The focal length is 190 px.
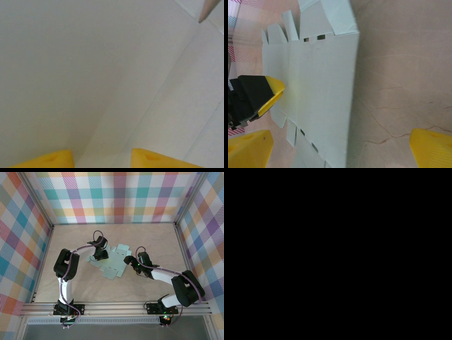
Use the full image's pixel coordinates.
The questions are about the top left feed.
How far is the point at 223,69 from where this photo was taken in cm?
10.4

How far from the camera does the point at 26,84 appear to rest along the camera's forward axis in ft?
0.24

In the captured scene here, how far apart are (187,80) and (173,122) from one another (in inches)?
0.92

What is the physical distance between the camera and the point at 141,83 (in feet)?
0.30

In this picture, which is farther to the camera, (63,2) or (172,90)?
(172,90)

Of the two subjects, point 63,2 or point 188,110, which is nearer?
point 63,2

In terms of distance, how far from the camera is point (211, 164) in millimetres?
116

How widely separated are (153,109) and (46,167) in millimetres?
57

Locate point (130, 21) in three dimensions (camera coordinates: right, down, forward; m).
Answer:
(0.008, -0.028, 0.084)

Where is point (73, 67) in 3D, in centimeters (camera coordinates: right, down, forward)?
(-1.7, -0.7, 8.0)

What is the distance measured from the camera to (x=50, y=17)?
7.3cm

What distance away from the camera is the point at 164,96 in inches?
3.79

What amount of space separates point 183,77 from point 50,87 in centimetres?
6.6

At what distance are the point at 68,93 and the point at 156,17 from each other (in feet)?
0.17

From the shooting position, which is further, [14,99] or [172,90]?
[172,90]

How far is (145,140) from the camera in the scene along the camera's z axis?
0.10 m

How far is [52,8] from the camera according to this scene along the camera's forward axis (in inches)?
2.87

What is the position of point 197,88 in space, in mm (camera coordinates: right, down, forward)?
(45, 2, 101)

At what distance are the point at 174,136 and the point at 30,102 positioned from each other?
0.08 m

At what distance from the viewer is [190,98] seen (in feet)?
0.33

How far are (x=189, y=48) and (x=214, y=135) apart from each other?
56 millimetres
